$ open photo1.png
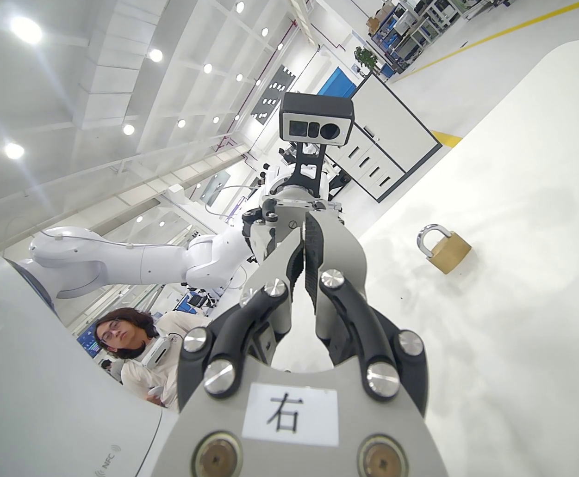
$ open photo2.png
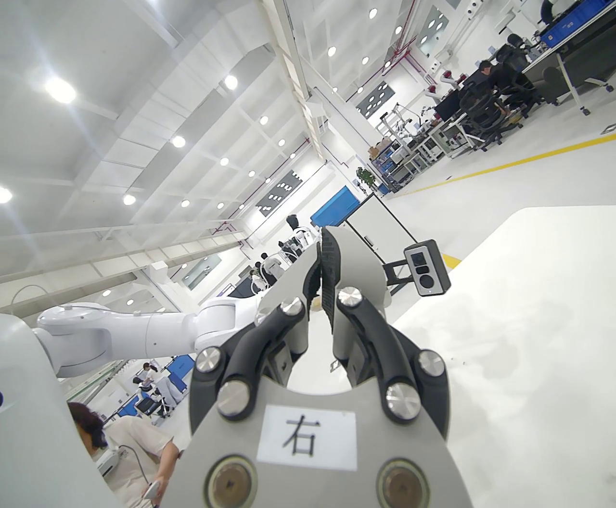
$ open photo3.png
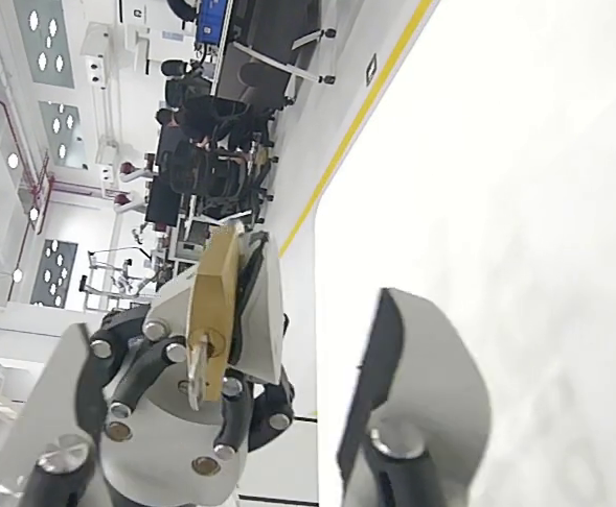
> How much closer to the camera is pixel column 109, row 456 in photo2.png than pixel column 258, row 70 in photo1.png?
4.43 meters.
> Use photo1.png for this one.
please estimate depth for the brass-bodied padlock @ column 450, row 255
0.25 meters.
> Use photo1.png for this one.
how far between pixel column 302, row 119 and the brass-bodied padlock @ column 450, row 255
0.22 meters.
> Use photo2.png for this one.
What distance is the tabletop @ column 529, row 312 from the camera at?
0.31 meters.
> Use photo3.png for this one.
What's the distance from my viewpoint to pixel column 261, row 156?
5.01 meters.
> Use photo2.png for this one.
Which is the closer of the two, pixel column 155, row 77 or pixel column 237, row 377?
Pixel column 237, row 377.
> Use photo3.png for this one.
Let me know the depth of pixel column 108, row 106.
5.59 meters.
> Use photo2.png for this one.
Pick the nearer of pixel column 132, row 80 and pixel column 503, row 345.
Pixel column 503, row 345.
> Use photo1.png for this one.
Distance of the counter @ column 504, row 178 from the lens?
0.25 meters.
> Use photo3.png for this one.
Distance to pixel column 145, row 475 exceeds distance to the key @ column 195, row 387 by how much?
0.05 meters.
